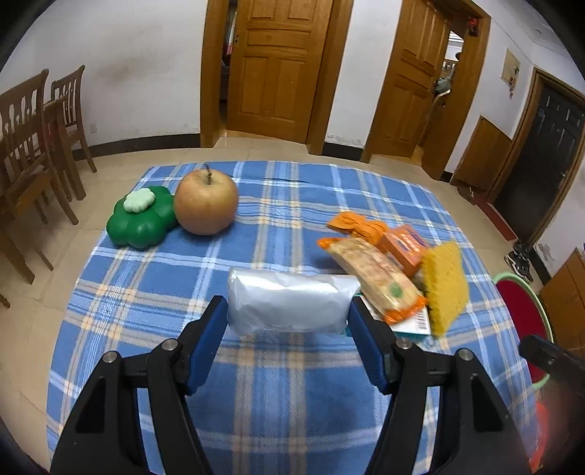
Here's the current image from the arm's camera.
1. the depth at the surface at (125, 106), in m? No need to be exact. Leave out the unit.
1.2
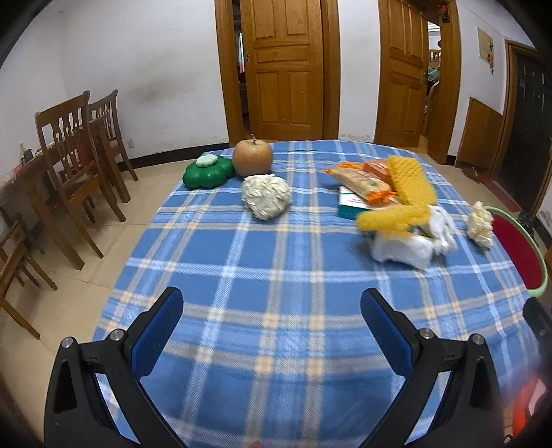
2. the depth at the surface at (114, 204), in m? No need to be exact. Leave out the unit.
1.2
